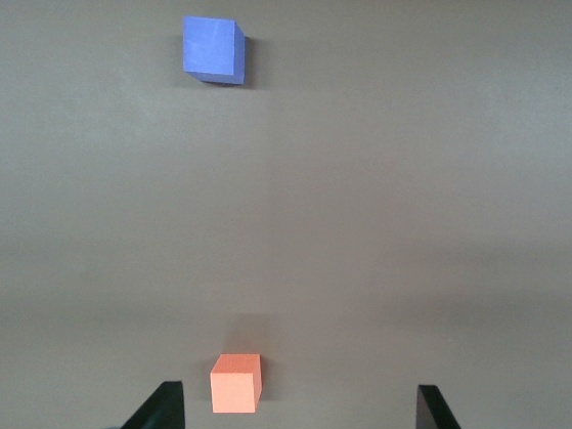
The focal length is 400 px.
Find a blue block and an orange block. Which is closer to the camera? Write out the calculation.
Blue block: pixel (215, 41), depth ≈ 45.8 cm
Orange block: pixel (235, 378), depth ≈ 55.6 cm
Comparison: 45.8 < 55.6
Answer: blue block
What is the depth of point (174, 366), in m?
0.61
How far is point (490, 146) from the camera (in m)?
0.55
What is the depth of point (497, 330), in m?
0.61
